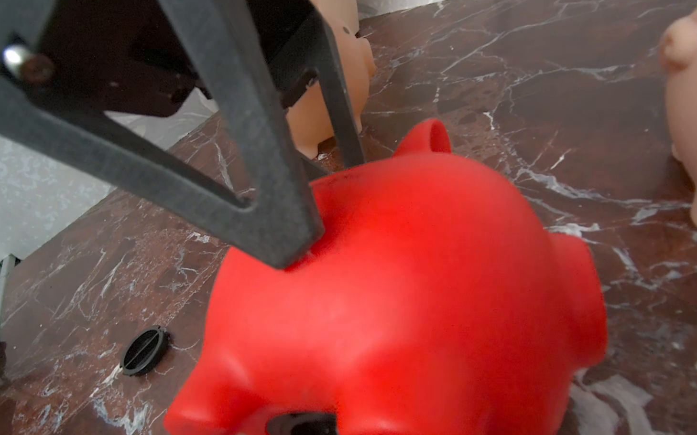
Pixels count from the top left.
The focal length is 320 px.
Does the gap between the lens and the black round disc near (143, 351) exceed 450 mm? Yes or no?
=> no
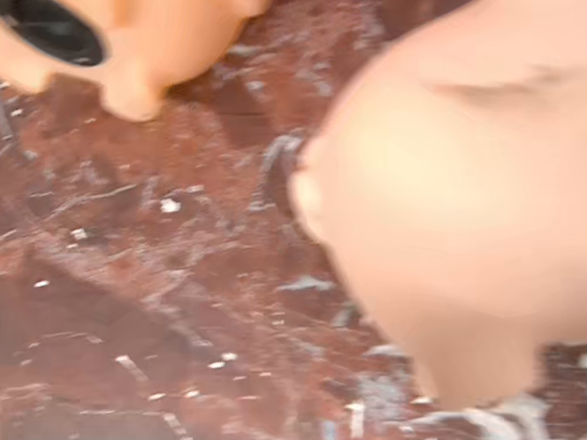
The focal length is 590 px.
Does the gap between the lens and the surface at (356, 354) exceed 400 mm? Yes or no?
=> no
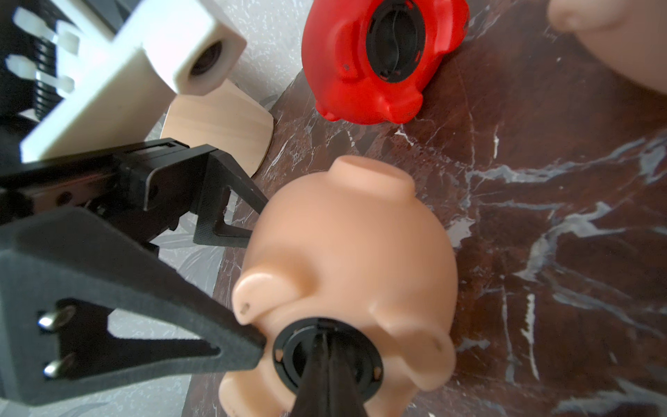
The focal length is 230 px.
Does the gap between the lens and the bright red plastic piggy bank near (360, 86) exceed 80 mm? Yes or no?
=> yes
